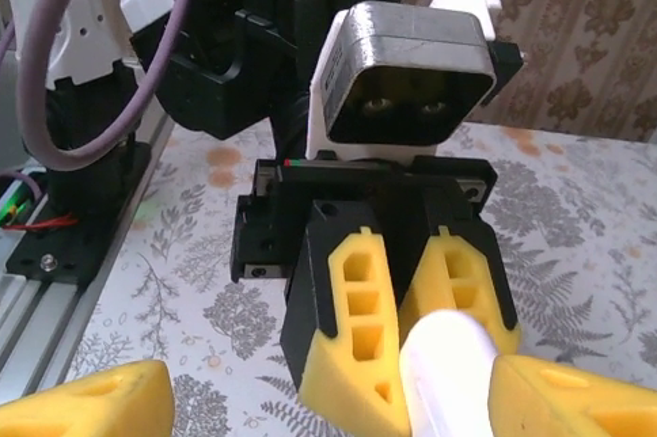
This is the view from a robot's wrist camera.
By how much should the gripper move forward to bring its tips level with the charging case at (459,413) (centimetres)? That'd be 2 cm.
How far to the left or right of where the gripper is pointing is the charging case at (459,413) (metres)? 0.03 m right or so.
